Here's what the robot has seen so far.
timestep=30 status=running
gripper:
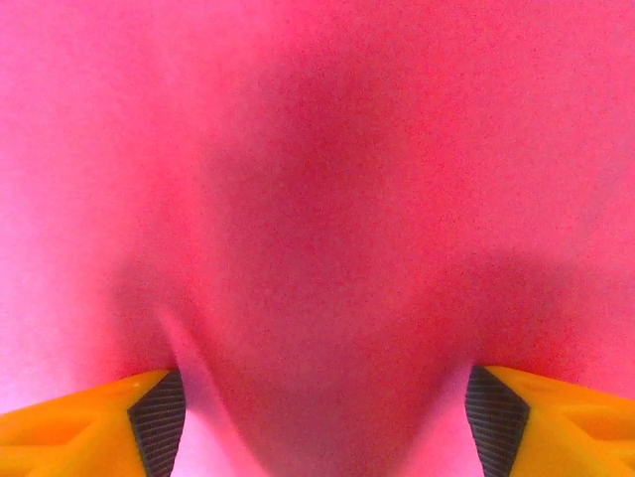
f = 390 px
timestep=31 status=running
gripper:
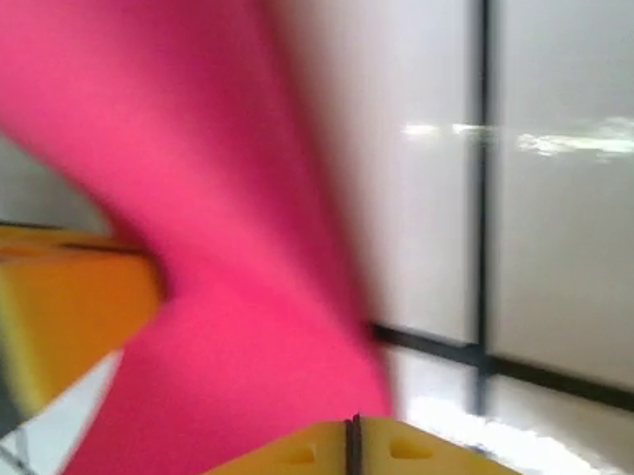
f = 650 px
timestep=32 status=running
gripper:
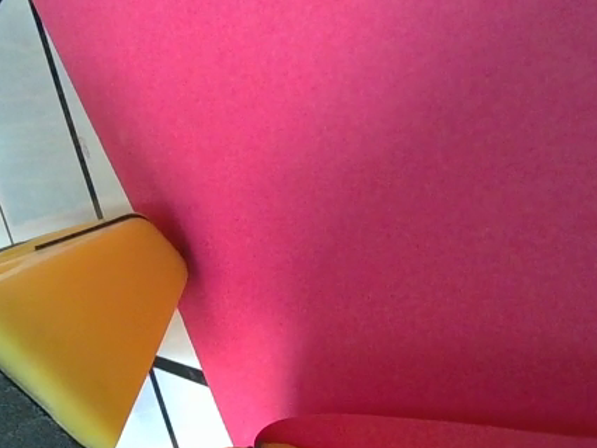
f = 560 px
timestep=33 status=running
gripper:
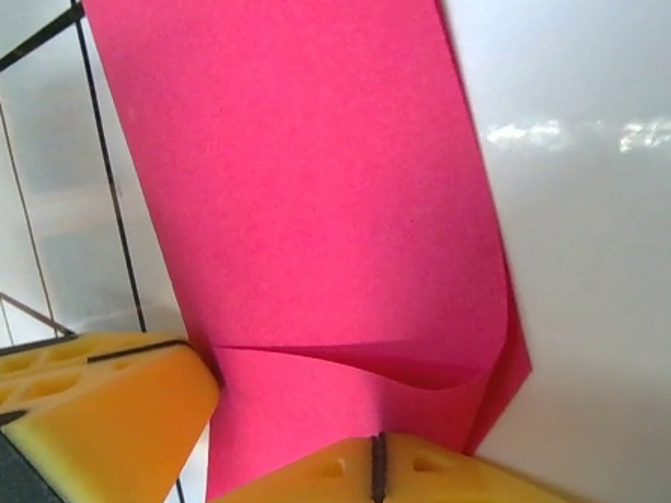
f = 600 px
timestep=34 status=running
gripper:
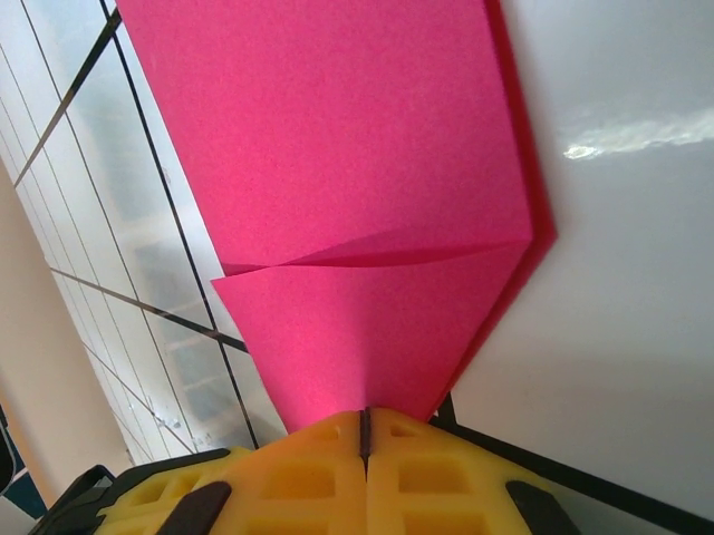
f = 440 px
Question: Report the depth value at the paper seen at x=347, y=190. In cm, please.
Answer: 7.4 cm

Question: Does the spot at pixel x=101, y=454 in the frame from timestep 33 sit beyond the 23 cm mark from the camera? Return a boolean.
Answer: false

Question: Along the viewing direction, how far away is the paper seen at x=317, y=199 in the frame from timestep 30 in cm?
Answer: 7.4 cm

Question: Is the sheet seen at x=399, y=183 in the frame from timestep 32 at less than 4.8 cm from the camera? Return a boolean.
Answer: false

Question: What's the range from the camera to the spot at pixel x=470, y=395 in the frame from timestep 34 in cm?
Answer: 7.1 cm

